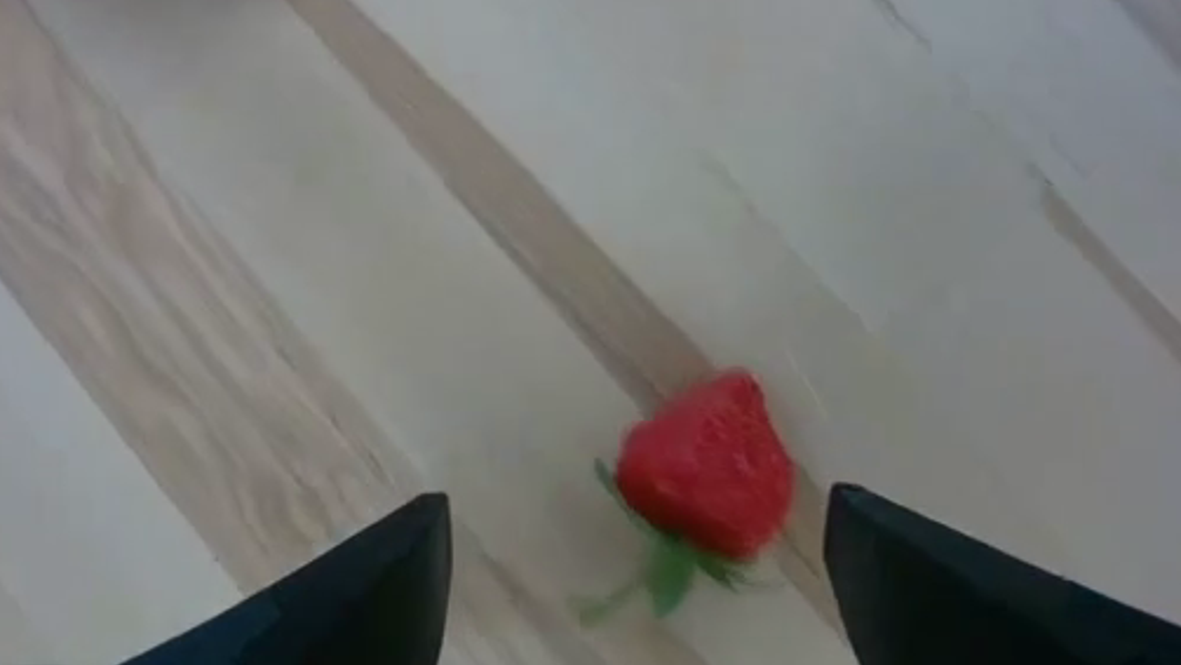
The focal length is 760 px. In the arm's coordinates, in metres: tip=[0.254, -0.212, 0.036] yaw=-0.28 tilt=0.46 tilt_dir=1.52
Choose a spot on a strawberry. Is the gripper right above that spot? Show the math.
Strawberry: at (707, 466)
Spot straight below the gripper: (637, 512)
Gap right in the image ~ 0.012 m
Gap up in the image ~ 0.009 m
Image right, in the arm's axes = (cos(yaw), sin(yaw)) = (cos(-0.28), sin(-0.28)) = (0.961, -0.276)
Image up, in the arm's axes = (-sin(yaw), cos(yaw)) = (0.276, 0.961)
Move = gap right * image right + gap up * image up = 0.012 * (0.961, -0.276) + 0.009 * (0.276, 0.961) = (0.014, 0.005) m
Goal = tip + move = (0.254, -0.212) + (0.014, 0.005) = (0.268, -0.207) m
Length of the move = sqrt(0.014**2 + 0.005**2) = 0.015 m
Lined up (within 0.02 m)? 0.015 < 0.02, so yes
